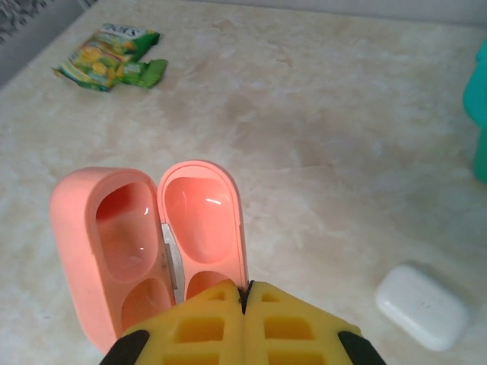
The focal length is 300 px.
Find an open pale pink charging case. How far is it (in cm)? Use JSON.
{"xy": [148, 243], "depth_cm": 8.4}
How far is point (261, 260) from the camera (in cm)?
28.4
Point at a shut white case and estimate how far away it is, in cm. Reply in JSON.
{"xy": [422, 304], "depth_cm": 21.9}
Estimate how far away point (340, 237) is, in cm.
27.7
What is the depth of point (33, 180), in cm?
41.6
